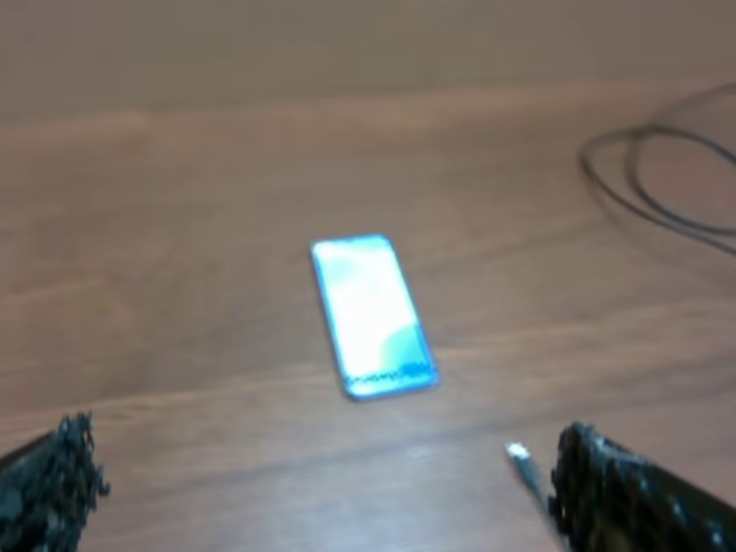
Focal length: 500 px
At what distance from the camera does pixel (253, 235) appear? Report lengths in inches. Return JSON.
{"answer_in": 18.8}
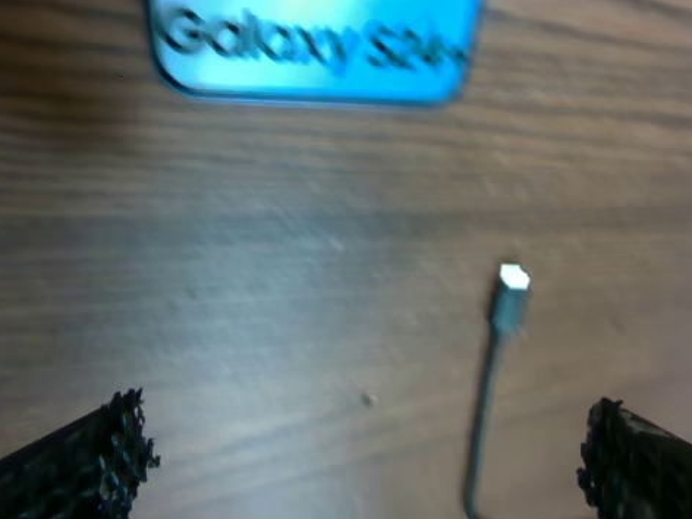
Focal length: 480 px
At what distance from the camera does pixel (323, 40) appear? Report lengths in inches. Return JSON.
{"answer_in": 4.3}
